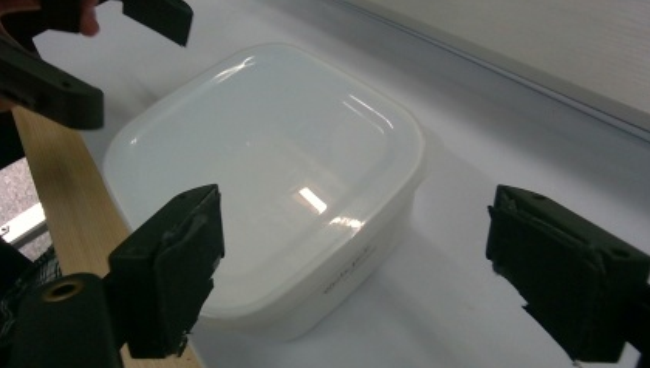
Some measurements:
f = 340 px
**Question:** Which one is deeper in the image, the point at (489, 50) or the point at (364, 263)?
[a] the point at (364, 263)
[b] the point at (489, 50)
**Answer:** [b] the point at (489, 50)

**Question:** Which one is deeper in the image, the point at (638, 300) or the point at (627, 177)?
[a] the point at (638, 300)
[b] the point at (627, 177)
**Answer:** [b] the point at (627, 177)

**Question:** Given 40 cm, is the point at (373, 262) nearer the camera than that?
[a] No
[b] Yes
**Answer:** [b] Yes

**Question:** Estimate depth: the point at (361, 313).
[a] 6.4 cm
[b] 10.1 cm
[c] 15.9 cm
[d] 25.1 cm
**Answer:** [c] 15.9 cm

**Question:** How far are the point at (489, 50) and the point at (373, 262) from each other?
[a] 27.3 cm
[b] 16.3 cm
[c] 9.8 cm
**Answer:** [b] 16.3 cm

